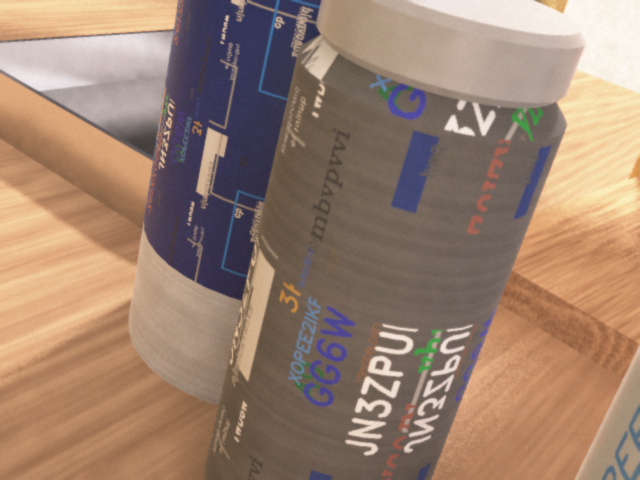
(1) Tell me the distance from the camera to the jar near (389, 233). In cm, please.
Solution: 17.2 cm
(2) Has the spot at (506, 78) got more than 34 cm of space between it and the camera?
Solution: No
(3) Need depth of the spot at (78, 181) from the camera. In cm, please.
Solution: 38.2 cm
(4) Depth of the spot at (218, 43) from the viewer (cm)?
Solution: 23.0 cm
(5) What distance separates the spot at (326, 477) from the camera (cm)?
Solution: 20.1 cm
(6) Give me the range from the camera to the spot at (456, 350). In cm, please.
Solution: 19.2 cm
